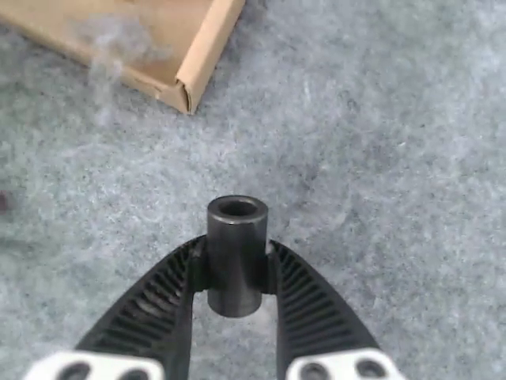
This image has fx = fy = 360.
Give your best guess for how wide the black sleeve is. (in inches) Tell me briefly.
Something like 0.8 in.

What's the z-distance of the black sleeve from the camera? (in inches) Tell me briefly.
4.4 in from the camera.

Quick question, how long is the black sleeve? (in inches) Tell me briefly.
Roughly 1.6 in at its longest.

